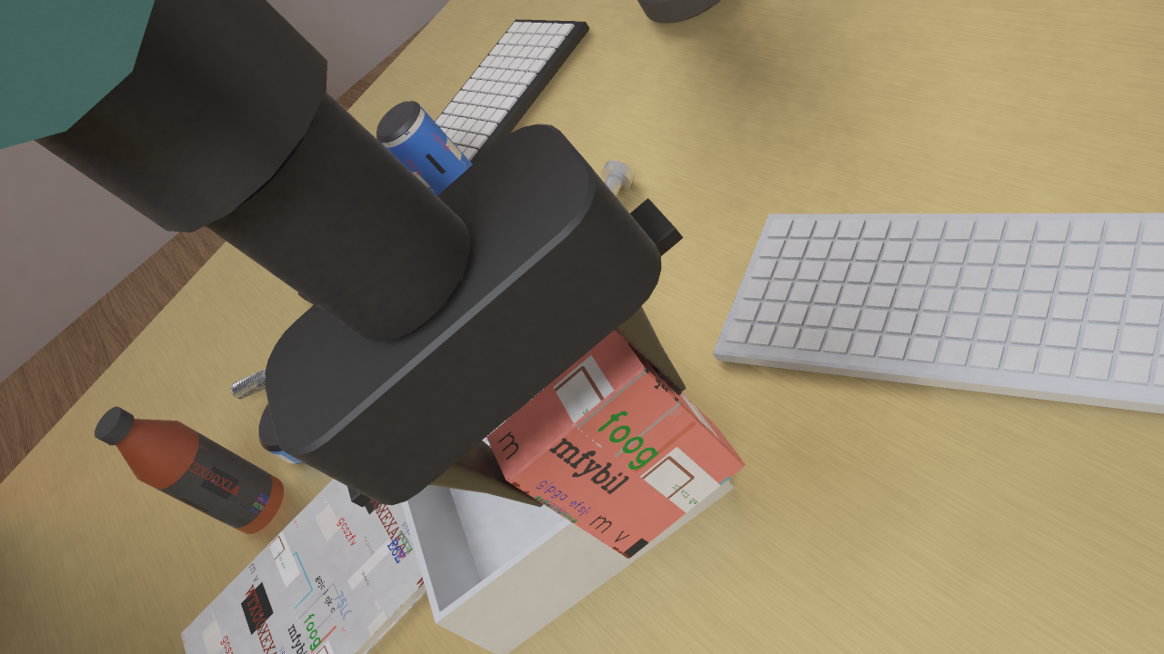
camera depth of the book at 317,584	740 millimeters
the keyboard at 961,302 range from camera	567 millimeters
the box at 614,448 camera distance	311 millimeters
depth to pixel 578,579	597 millimeters
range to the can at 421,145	857 millimeters
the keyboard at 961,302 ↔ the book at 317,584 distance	542 millimeters
